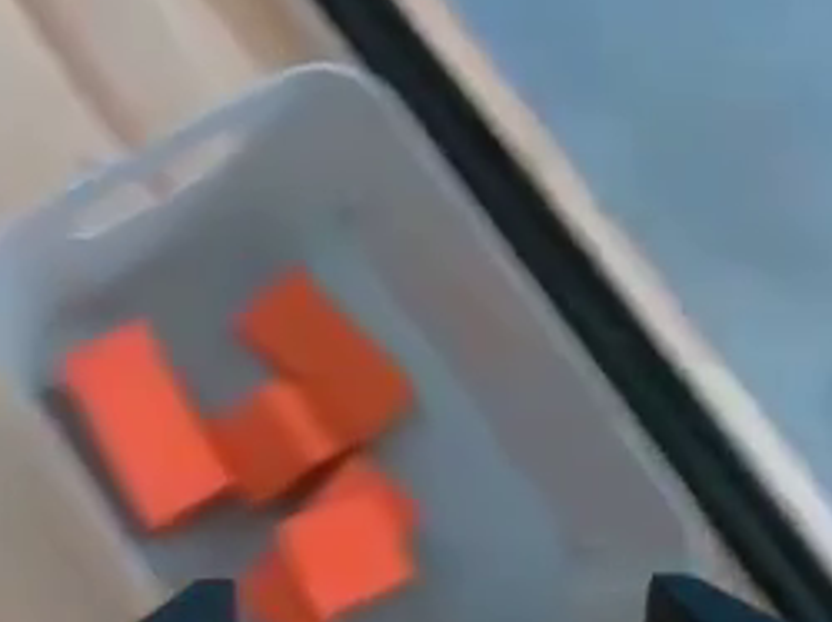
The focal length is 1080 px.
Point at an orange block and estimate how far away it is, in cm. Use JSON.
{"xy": [121, 384], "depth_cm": 33.9}
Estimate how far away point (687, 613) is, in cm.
9.5
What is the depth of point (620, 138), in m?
1.429
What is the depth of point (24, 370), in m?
0.368
